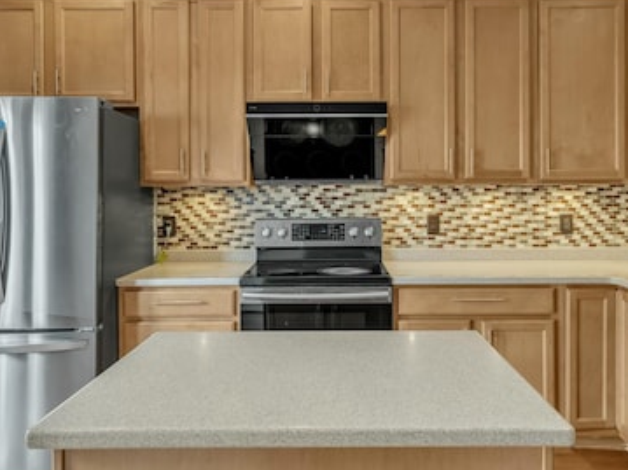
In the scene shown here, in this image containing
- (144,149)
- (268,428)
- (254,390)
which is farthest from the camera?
(144,149)

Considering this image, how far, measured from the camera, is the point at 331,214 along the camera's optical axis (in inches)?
150

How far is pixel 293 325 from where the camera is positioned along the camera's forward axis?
3.22m

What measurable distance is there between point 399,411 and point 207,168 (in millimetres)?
2518

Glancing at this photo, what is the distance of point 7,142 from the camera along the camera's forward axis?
2.92 meters

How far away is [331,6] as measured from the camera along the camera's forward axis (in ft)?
11.2

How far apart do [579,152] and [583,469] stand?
1.65 metres

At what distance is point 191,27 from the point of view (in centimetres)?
343

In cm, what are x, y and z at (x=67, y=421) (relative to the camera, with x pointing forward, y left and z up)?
(119, 45, -34)

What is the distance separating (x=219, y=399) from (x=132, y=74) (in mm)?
2614

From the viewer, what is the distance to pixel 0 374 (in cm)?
300

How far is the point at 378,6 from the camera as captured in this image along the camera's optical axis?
11.2ft

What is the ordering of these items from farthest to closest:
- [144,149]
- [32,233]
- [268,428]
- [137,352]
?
[144,149]
[32,233]
[137,352]
[268,428]

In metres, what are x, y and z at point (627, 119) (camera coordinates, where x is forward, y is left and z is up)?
(3.41, -1.75, 0.65)

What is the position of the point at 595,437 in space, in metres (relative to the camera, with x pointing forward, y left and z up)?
(3.31, -1.47, -1.05)

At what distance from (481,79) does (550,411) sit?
259 centimetres

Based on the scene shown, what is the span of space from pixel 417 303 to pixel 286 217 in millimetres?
1007

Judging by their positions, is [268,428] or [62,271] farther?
[62,271]

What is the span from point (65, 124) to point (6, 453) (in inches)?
61.0

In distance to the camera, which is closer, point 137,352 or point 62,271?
point 137,352

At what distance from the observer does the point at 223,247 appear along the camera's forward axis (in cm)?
384

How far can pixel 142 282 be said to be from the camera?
3.22 m

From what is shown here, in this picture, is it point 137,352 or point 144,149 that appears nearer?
point 137,352
